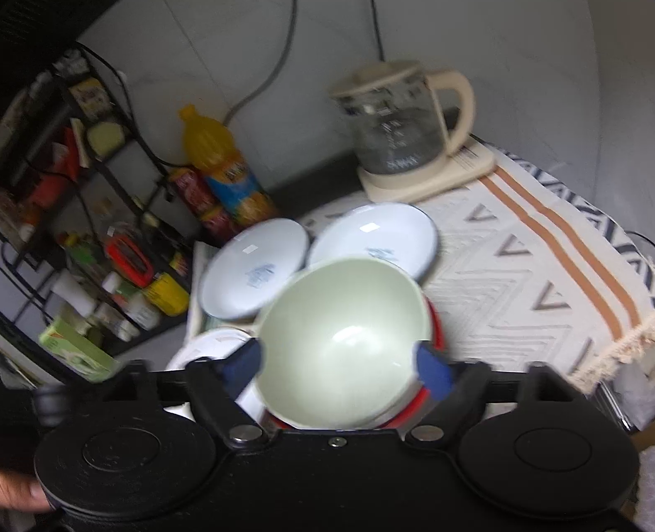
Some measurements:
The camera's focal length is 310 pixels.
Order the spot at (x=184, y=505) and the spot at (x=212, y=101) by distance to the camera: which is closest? the spot at (x=184, y=505)
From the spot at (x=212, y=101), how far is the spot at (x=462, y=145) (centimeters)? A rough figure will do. roughly 46 centimetres
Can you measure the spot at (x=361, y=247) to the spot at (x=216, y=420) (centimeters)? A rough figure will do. roughly 40 centimetres
